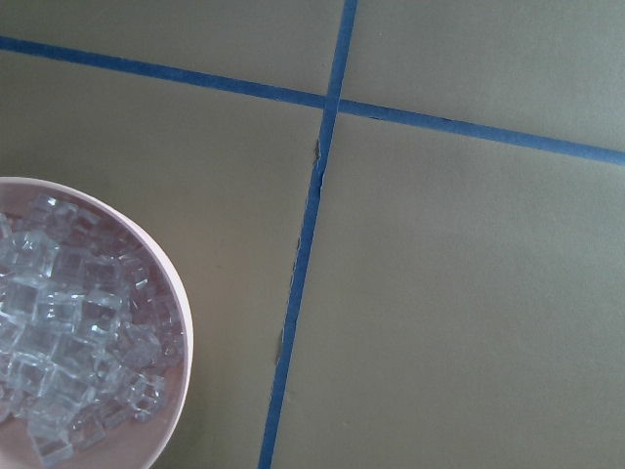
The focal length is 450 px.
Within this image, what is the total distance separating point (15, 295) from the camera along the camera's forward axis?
0.948 feet

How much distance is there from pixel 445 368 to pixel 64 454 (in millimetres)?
281

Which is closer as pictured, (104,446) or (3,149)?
(104,446)

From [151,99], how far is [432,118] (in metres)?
0.216

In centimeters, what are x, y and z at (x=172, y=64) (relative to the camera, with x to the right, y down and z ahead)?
(-10.8, -12.9, 34.6)

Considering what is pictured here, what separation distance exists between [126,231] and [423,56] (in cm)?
25.3

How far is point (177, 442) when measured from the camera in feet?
1.174

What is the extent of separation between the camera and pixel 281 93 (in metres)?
0.347

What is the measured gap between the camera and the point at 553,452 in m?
0.361

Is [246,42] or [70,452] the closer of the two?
[70,452]

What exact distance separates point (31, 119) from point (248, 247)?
0.634 feet

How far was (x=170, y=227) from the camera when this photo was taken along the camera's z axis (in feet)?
1.151

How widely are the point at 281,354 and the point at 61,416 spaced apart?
155 millimetres

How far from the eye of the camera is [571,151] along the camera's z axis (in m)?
0.351

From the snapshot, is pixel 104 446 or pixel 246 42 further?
pixel 246 42

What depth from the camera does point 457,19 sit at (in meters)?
0.346

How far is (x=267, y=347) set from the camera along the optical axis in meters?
0.355

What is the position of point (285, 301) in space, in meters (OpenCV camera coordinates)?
(-0.022, 0.054, 0.354)

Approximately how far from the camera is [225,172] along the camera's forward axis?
0.349 meters

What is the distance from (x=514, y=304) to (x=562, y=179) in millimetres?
105

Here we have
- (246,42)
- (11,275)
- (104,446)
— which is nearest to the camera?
(11,275)

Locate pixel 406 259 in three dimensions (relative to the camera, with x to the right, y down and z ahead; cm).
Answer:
(7.3, 2.1, 35.4)

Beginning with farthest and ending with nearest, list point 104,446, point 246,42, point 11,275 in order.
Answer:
point 246,42, point 104,446, point 11,275
